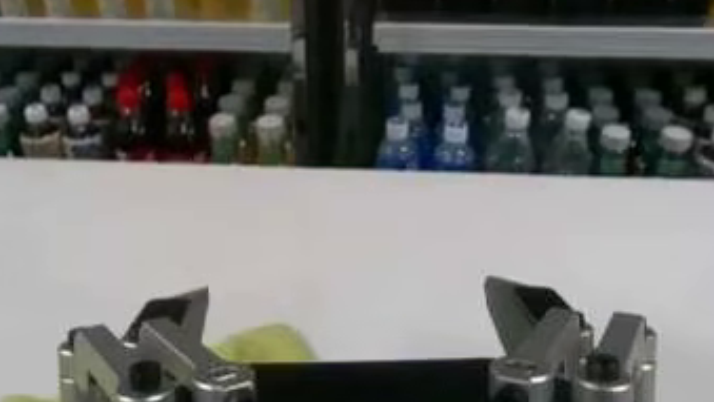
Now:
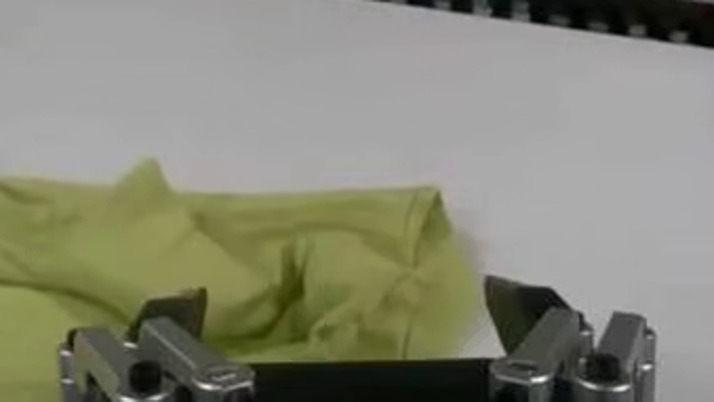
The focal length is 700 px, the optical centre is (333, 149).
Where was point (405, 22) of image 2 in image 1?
[446, 202]
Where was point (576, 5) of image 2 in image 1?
[618, 72]
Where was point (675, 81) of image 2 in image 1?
out of view
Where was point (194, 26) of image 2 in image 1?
[127, 264]
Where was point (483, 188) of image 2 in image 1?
out of view
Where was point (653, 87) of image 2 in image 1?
out of view
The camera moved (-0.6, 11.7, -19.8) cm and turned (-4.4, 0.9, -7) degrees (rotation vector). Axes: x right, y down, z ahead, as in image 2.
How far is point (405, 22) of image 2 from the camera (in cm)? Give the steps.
Same point in image 1: (446, 202)
Lens distortion: small
With the camera's turn undone = (446, 202) rotated by (4.4, -0.9, 7) degrees = (430, 161)
Parallax in y = 161 − 22 = 139 px
Pixels from centre = 161 − 149 = 12 px
Depth = (focal length × move down − pixels from centre × move ahead) ÷ parallax = (700 × 11.7 − 12 × (-19.8)) ÷ 139 = (8190 − (-237.6)) ÷ 139 = 8427.6 ÷ 139 = 60.6 cm
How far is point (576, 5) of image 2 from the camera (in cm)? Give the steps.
Same point in image 1: (618, 72)
Lens distortion: small
With the camera's turn undone = (618, 72) rotated by (4.4, -0.9, 7) degrees = (618, 53)
Parallax in y = 53 − 5 = 48 px
Pixels from centre = 53 − 149 = -96 px
Depth = (focal length × move down − pixels from centre × move ahead) ÷ parallax = (700 × 11.7 − (-96) × (-19.8)) ÷ 48 = (8190 − 1900.8) ÷ 48 = 6289.2 ÷ 48 = 131.0 cm
